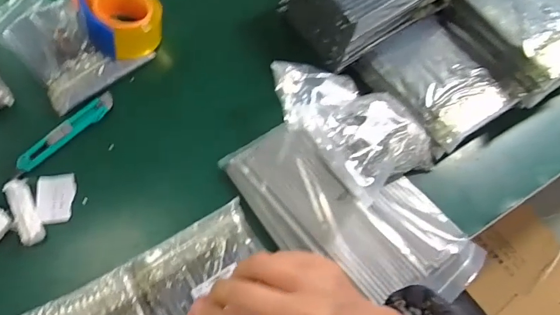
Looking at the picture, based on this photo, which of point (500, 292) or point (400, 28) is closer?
point (400, 28)

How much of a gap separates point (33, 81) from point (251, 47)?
0.359 metres

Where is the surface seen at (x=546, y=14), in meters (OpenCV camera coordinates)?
(0.378, -0.202, 0.601)

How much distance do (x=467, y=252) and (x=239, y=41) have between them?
0.512m

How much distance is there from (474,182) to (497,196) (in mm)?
32

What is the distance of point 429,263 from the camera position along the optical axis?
498mm

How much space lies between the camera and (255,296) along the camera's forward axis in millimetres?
240

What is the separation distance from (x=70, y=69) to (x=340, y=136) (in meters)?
0.396

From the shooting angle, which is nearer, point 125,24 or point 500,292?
point 125,24

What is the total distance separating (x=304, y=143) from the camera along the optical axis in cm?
55.8

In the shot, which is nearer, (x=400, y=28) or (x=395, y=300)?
(x=395, y=300)

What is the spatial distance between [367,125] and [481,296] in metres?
0.771

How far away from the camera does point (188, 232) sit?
509mm

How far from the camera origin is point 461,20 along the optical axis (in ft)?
2.082

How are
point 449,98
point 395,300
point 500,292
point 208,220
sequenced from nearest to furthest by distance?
point 395,300 → point 208,220 → point 449,98 → point 500,292

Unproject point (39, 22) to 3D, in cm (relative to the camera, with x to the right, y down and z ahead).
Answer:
(-38.5, -21.6, 65.6)

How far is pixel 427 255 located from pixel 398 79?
24.5 cm

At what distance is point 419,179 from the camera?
0.592 metres

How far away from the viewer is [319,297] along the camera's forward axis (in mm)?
235

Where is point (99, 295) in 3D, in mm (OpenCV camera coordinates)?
(-205, 157, 471)

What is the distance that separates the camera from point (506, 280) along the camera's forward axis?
1.040 meters

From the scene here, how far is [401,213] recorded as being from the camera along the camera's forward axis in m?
0.521

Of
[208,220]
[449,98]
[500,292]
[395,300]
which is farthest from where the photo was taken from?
[500,292]
